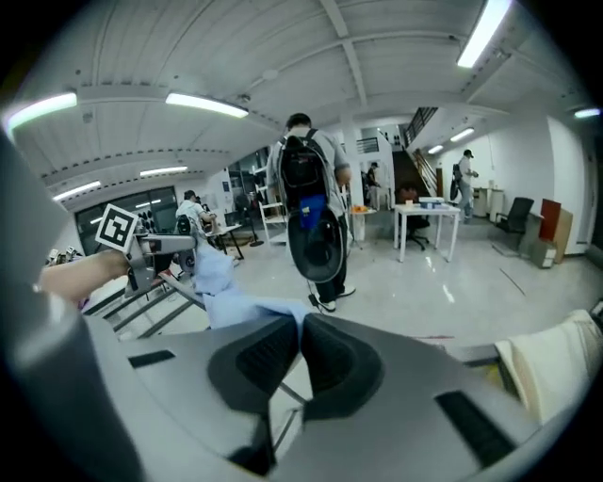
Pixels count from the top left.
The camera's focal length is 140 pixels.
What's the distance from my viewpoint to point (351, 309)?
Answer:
1.24 m
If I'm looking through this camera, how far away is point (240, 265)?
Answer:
2.74 m
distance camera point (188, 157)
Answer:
2.90 m
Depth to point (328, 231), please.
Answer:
0.83 m
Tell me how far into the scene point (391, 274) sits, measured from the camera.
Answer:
1.62 m
